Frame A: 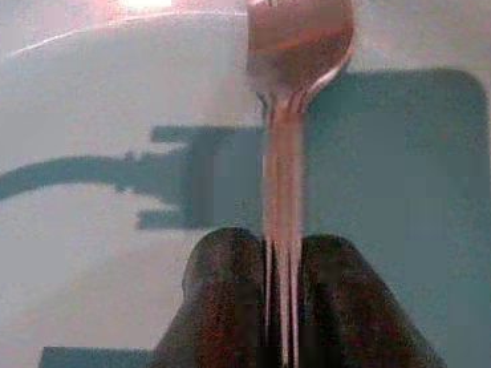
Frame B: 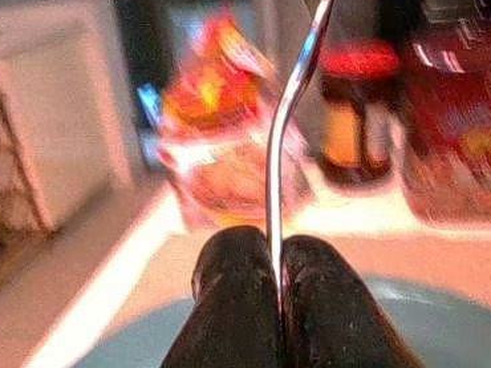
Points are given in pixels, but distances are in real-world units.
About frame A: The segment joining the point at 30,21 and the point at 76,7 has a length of 11 millimeters.
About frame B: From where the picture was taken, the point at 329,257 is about 85 millimeters away.
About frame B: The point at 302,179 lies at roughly 401 millimeters from the camera.
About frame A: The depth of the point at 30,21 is 119 millimeters.
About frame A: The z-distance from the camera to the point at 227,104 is 119 millimeters.
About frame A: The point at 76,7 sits 120 millimeters from the camera.
